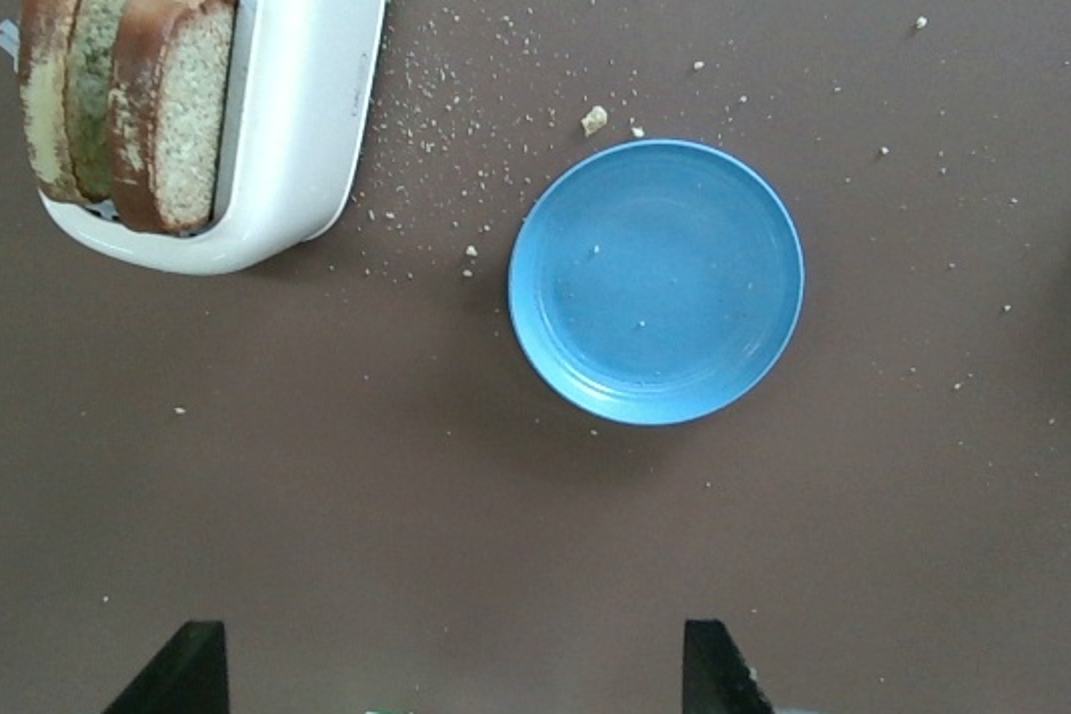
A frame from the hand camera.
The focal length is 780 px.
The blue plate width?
7.7 inches

